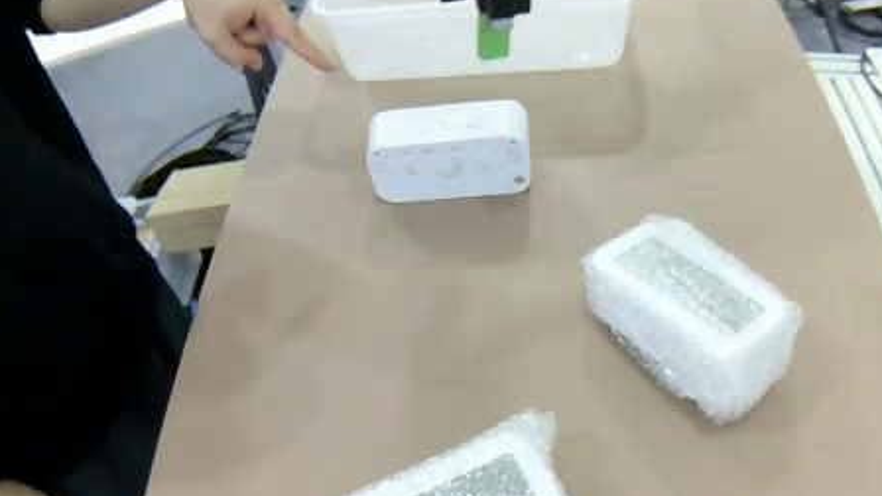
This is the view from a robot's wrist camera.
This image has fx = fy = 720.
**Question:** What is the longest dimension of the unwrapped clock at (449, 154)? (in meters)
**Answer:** around 0.13 m

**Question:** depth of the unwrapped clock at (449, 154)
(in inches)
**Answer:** The camera is 23 in from the unwrapped clock at (449, 154).

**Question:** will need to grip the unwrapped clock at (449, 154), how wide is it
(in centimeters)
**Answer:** It's about 8 cm across.

